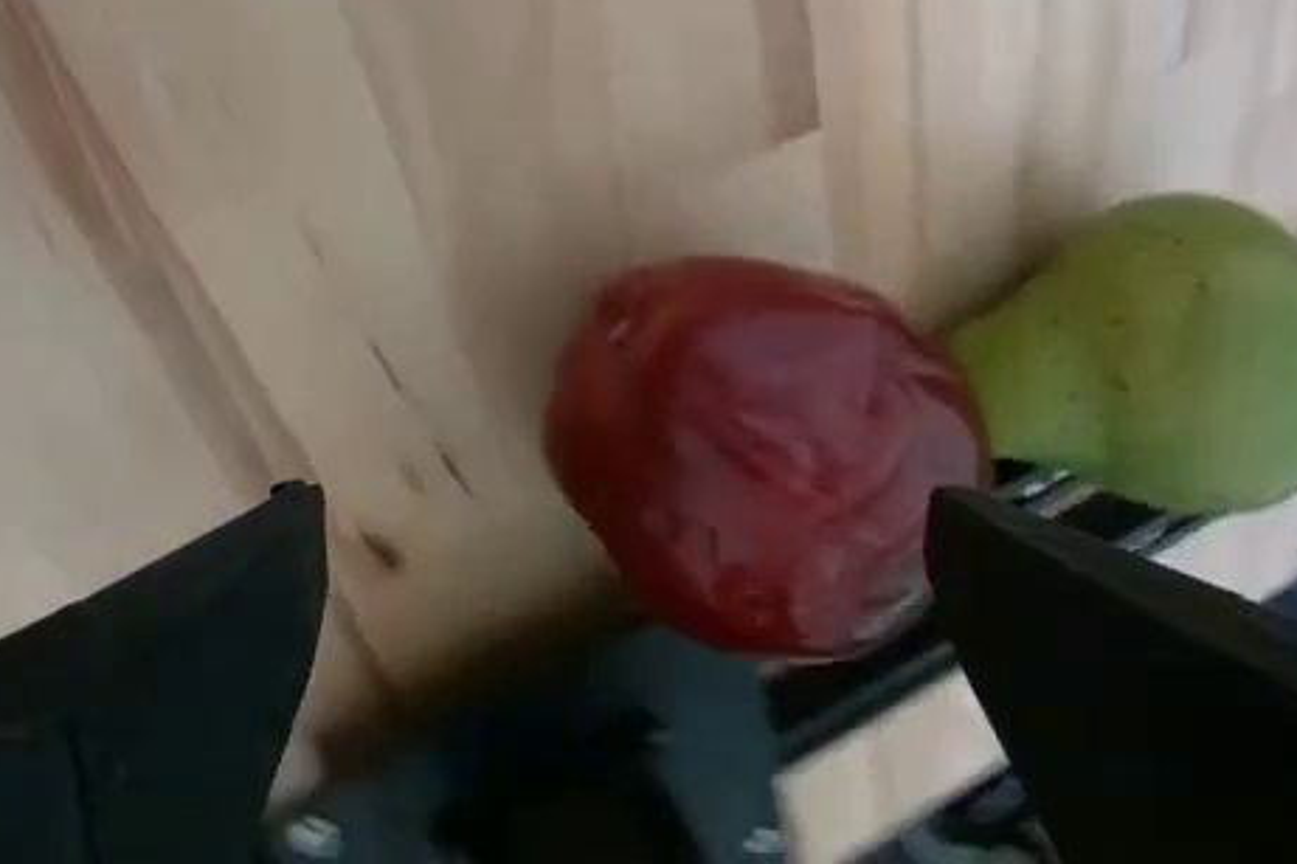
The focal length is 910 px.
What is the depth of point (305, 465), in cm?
19.3
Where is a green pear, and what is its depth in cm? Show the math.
Location: (1171, 358)
Endpoints: (1096, 217), (1230, 511)
Span in the image = √((1230 - 1096)² + (511 - 217)²) = 323 px
True span ≈ 7.9 cm
Distance = focal length × true span / span in the image = 910 × 7.9 / 323 = 22.3 cm
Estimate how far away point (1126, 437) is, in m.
0.22
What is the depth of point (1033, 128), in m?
0.23
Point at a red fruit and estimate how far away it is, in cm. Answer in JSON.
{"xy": [769, 460], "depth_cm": 15.8}
